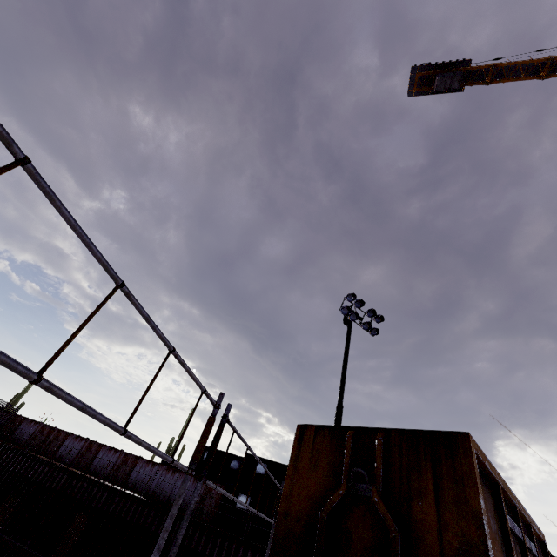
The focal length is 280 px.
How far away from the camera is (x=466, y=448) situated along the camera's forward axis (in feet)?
7.61

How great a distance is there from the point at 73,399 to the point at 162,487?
27.1 meters

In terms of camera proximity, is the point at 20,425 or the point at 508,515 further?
the point at 20,425

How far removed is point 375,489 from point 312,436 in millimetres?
928

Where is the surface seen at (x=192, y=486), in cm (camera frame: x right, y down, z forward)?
(-659, 1597, 2142)

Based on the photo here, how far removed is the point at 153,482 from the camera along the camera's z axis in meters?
22.0

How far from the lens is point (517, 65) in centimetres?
3275

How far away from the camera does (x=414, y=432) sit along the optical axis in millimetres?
2633

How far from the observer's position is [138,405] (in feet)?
5.16

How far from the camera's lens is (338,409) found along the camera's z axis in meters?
12.8

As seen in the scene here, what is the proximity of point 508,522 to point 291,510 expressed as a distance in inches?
80.3

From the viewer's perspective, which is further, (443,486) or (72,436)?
(72,436)

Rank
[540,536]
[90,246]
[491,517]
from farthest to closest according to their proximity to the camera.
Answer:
[540,536] → [491,517] → [90,246]

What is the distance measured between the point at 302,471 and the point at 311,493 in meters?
0.24

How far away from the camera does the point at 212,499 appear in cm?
1884

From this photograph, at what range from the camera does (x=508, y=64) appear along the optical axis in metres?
32.6

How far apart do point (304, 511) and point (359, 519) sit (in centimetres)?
60

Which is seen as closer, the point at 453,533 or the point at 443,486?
the point at 453,533

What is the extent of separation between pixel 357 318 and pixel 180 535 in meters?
14.3

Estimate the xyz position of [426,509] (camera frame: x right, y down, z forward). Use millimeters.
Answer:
(1183, 1842, 2221)

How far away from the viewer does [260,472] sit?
23.5 meters

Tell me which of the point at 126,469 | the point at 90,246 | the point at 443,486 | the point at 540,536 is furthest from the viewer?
the point at 126,469

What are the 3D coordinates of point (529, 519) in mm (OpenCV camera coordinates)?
(3115, 2985, 3455)
